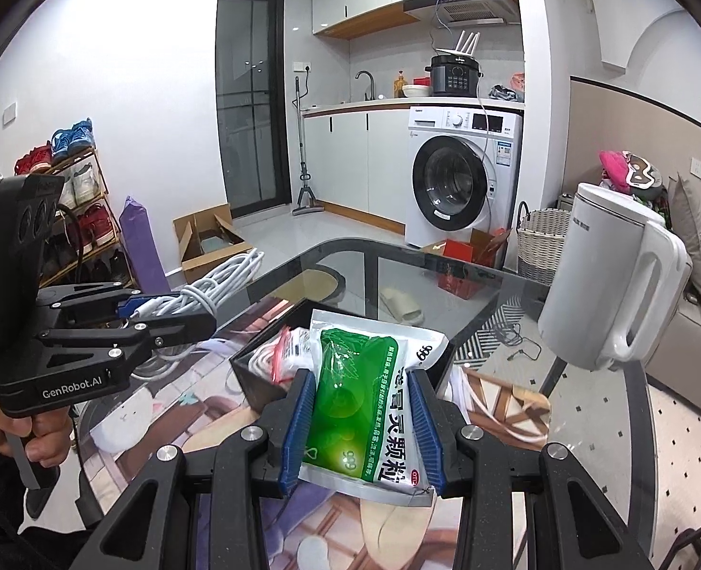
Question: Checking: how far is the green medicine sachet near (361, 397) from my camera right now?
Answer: ~11.8 cm

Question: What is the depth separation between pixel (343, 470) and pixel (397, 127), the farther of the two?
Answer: ~145.2 cm

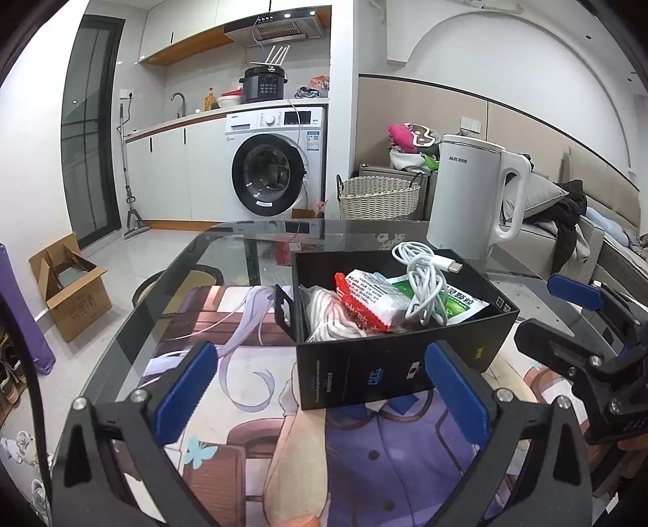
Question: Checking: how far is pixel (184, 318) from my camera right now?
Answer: ~25.0 cm

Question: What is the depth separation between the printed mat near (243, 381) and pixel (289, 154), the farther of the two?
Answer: ~102.3 cm

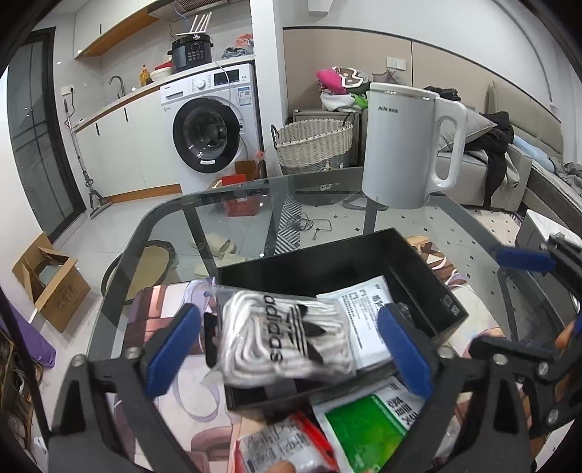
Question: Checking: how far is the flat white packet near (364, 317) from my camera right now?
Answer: ~18.6 cm

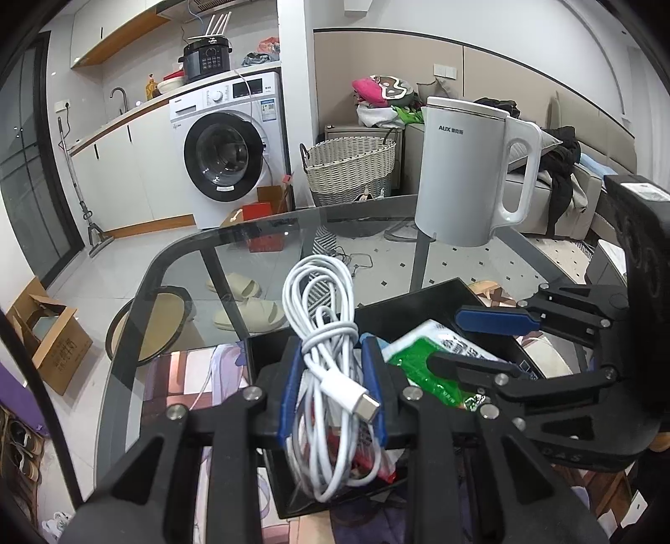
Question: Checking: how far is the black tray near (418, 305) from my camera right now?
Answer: ~19.6 cm

